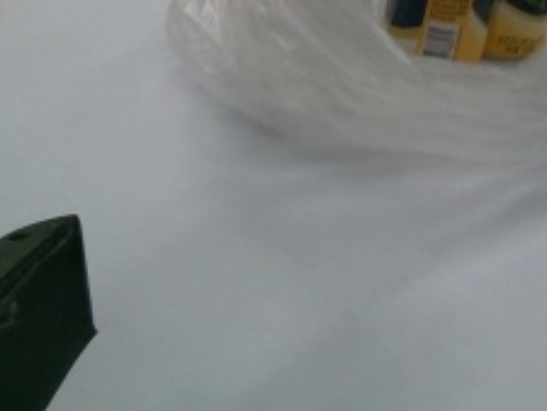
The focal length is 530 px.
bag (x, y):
(339, 76)
